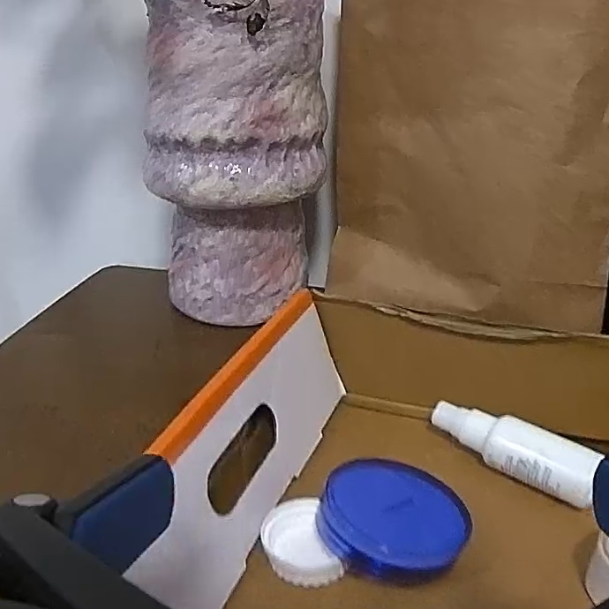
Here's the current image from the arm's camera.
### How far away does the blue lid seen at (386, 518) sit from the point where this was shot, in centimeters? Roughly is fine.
27 centimeters

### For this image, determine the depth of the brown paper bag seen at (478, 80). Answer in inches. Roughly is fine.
17 inches

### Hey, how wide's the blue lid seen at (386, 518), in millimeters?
64 millimeters

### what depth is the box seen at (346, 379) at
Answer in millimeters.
380 millimeters

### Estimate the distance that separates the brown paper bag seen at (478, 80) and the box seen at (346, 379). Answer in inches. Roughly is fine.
8 inches

